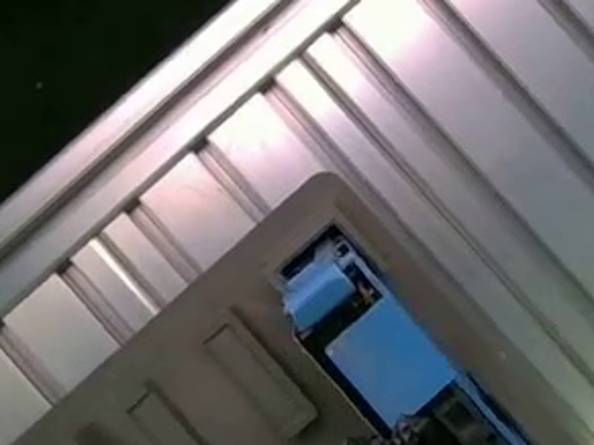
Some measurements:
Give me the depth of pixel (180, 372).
13.9 inches.

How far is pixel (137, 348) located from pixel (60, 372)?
1.5 inches.

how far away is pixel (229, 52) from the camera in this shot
14.0 inches.

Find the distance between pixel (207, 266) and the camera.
14.1 inches.

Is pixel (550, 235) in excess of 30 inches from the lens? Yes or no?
No.

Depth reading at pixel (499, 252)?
13.9 inches.

